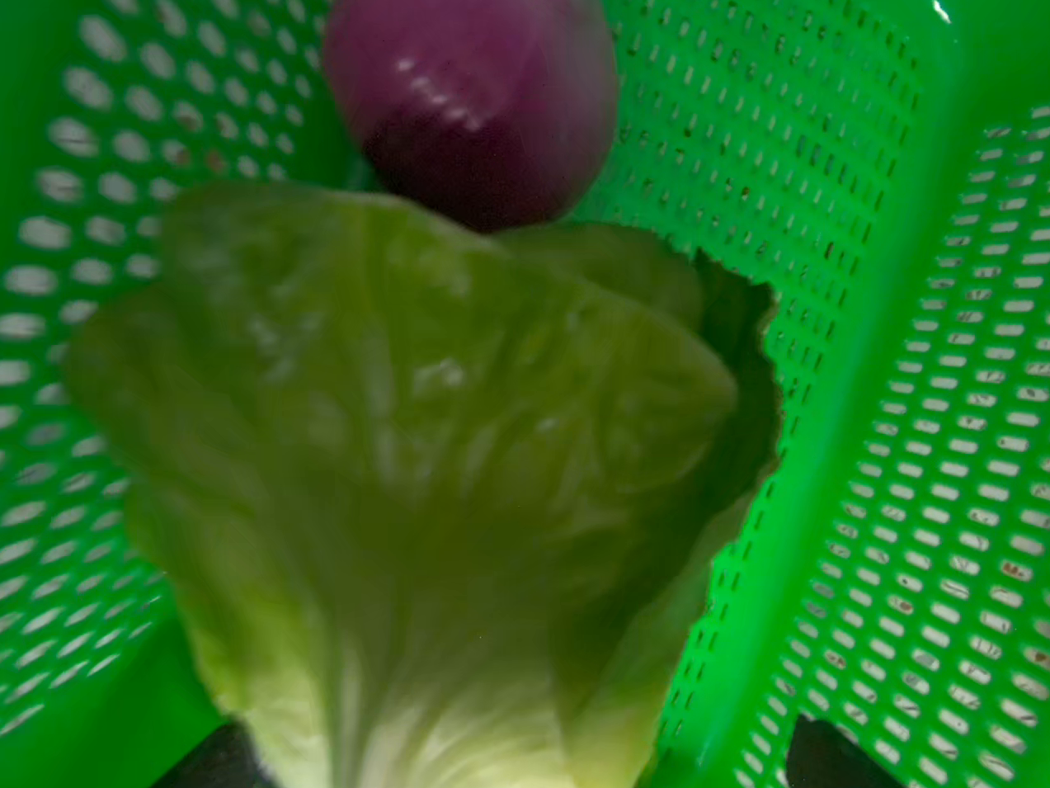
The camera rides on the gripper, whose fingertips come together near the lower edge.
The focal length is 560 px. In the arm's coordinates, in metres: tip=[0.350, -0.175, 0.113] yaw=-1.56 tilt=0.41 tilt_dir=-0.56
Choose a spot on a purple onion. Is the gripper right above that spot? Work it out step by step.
Purple onion: pixel (471, 79)
Spot straight below the gripper: (514, 759)
Offset right in the picture ≈ 0.000 m
Offset up in the picture ≈ 0.116 m
Picture right, in the arm's axes = (cos(yaw), sin(yaw)) = (cos(-1.56), sin(-1.56)) = (0.011, -1.000)
Picture up, in the arm's axes = (-sin(yaw), cos(yaw)) = (1.000, 0.011)
Move = offset right · picture right + offset up · picture up = 0.000 · (0.011, -1.000) + 0.116 · (1.000, 0.011) = (0.116, 0.001) m
Target = tip + move = (0.350, -0.175) + (0.116, 0.001) = (0.466, -0.174) m
Distance to move = √(0.116² + 0.001²) = 0.116 m
Lined up (within 0.02 m)? 0.116 ≥ 0.02, so no
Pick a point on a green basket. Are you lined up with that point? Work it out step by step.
Green basket: pixel (970, 372)
Spot straight below the gripper: (514, 759)
Offset right in the picture ≈ 0.166 m
Offset up in the picture ≈ 0.059 m
Picture right, in the arm's axes = (cos(yaw), sin(yaw)) = (cos(-1.56), sin(-1.56)) = (0.011, -1.000)
Picture up, in the arm's axes = (-sin(yaw), cos(yaw)) = (1.000, 0.011)
Move = offset right · picture right + offset up · picture up = 0.166 · (0.011, -1.000) + 0.059 · (1.000, 0.011) = (0.061, -0.165) m
Target = tip + move = (0.350, -0.175) + (0.061, -0.165) = (0.411, -0.340) m
Distance to move = √(0.061² + (-0.165)²) = 0.176 m
Lined up (within 0.02 m)? 0.176 ≥ 0.02, so no
